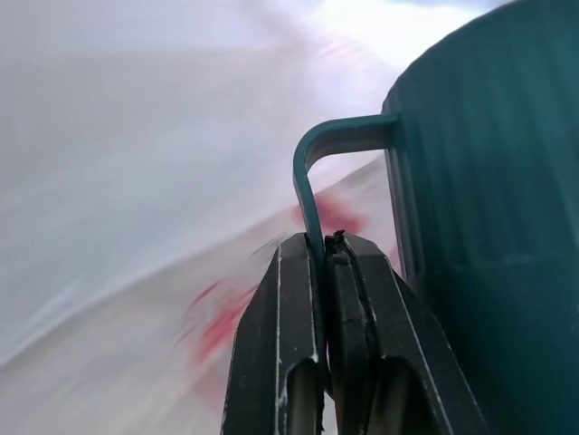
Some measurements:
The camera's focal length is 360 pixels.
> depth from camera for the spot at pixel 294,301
Maybe 6.5 centimeters.
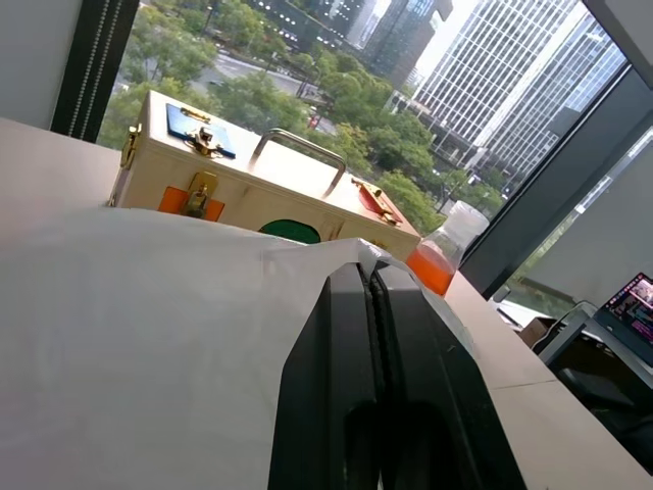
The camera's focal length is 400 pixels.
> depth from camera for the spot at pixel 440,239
Maybe 47.3 centimeters.
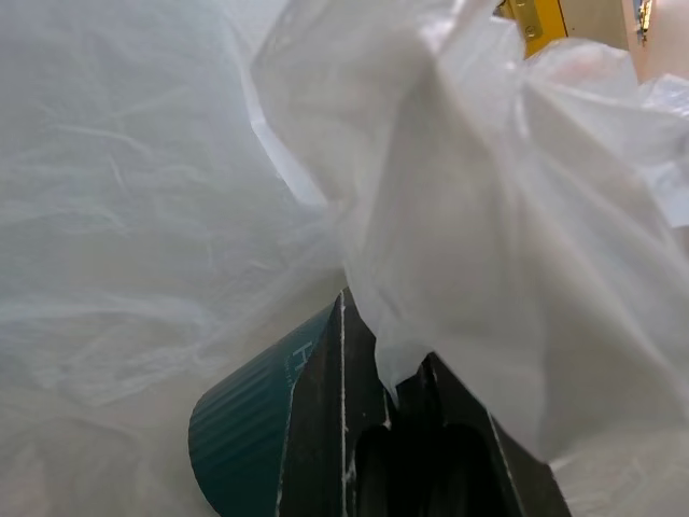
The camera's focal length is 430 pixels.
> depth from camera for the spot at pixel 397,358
Maybe 6.7 centimeters.
